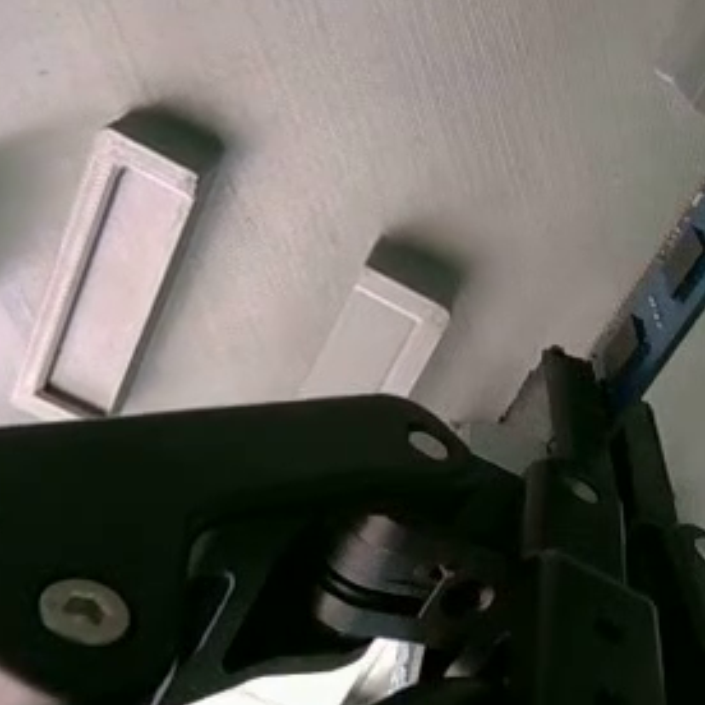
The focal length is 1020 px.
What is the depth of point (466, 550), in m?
0.110
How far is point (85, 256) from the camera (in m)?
0.173
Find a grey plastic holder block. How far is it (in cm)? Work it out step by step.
Location: (149, 164)
Endpoints: (59, 251), (166, 290)
Size in the image = √((166 - 59)² + (290 - 251)²) = 114 px
True size ≈ 1.9 cm
Distance from the camera = focal length · true size / size in the image = 1020 · 1.9 / 114 = 17.0 cm
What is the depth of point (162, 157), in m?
0.164
